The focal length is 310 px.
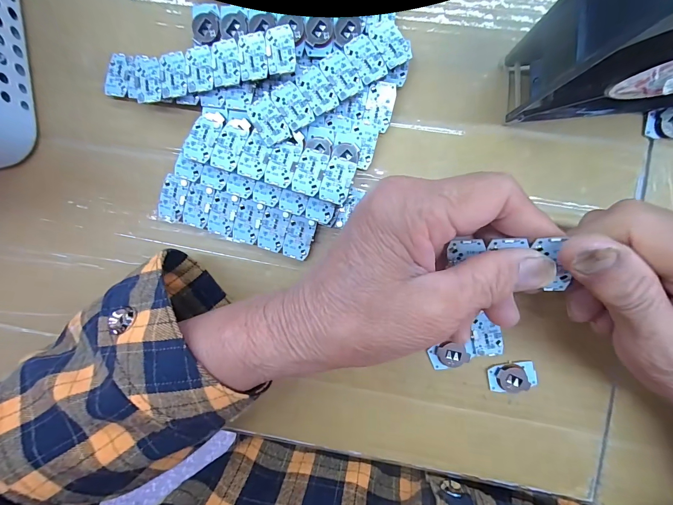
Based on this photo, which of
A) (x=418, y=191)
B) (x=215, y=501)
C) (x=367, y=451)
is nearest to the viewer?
(x=418, y=191)

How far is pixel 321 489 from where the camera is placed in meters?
0.201

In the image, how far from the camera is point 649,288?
125 mm

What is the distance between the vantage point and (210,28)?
0.652 ft

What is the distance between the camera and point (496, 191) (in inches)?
4.98

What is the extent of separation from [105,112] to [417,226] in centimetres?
24.1

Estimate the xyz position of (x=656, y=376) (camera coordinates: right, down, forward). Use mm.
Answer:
(137, 53, 134)

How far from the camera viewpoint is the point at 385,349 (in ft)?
0.426

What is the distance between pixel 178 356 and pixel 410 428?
15.6 centimetres

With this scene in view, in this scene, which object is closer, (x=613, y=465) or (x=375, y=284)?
(x=375, y=284)

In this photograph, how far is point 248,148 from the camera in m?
0.200

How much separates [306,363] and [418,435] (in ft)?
0.403

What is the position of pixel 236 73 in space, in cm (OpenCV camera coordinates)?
(-6.3, -11.3, 19.7)

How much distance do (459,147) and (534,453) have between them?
208 millimetres

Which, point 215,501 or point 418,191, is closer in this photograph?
point 418,191

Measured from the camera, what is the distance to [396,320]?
0.406ft

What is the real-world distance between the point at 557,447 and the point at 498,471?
0.135 feet

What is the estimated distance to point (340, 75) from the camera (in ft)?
0.647

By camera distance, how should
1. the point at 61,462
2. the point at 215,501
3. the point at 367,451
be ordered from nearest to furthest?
the point at 61,462 → the point at 215,501 → the point at 367,451

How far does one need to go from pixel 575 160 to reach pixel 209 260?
252 mm

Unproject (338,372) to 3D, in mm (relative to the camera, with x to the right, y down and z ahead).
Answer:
(1, 82, 213)

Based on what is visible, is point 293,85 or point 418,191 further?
point 293,85

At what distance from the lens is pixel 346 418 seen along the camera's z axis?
8.47 inches
